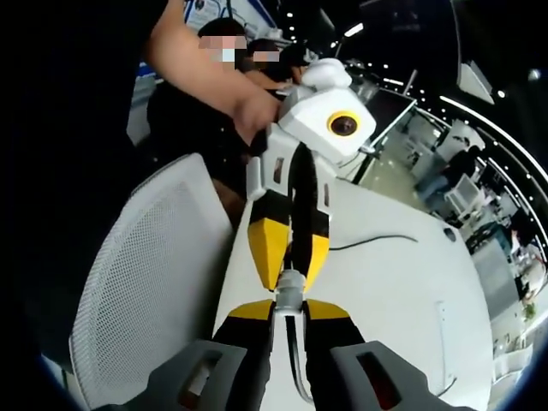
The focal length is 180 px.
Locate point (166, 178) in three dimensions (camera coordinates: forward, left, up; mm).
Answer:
(219, 165, 48)

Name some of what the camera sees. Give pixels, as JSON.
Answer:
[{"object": "cable", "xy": [293, 347]}]

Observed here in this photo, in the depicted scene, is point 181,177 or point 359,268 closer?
point 181,177

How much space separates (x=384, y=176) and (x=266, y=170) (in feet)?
10.457

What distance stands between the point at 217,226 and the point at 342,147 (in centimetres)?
28.9

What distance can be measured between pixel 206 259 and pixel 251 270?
0.281 feet

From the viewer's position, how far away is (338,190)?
56.7 centimetres

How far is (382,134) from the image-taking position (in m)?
0.470

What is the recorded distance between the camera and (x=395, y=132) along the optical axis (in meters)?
3.951

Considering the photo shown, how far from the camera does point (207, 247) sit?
318mm

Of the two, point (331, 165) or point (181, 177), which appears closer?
point (331, 165)

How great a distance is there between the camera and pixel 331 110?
0.119m

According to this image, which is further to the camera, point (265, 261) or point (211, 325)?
point (211, 325)

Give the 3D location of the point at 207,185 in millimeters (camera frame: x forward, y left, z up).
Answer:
(306, 134, 49)

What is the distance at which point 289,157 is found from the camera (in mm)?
144

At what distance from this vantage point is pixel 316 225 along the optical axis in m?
0.149

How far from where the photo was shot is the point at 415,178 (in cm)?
297.4

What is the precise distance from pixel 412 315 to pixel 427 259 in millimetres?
252
